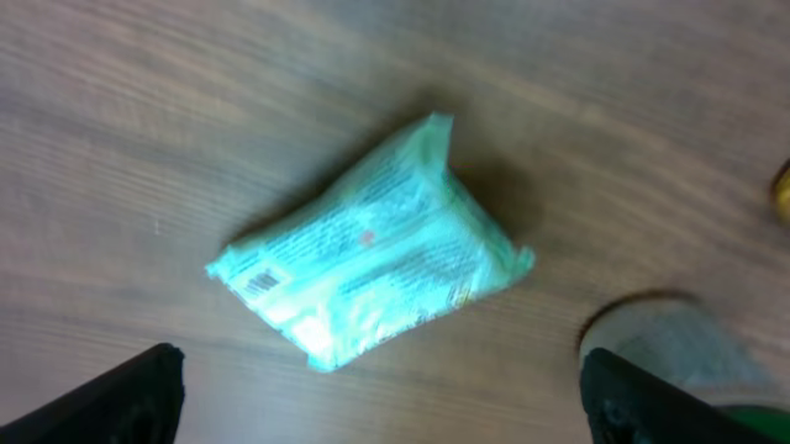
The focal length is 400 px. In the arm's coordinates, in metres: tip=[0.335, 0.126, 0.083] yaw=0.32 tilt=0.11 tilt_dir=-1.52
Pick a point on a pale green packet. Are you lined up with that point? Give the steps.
Pale green packet: at (390, 252)
Going straight down, the gripper lands at: (397, 233)
Offset right in the picture ≈ -0.003 m
Offset up in the picture ≈ -0.009 m
Picture right, in the arm's axes = (cos(yaw), sin(yaw)) = (cos(0.32), sin(0.32)) = (0.949, 0.315)
Picture up, in the arm's axes = (-sin(yaw), cos(yaw)) = (-0.315, 0.949)
Move = offset right · picture right + offset up · picture up = -0.003 · (0.949, 0.315) + (-0.009) · (-0.315, 0.949) = (0.000, -0.009) m
Target = tip + move = (0.335, 0.126) + (0.000, -0.009) = (0.335, 0.117) m
Length of the move = √(0.000² + (-0.009)²) = 0.009 m
Lined up (within 0.02 m)? 0.009 < 0.02, so yes
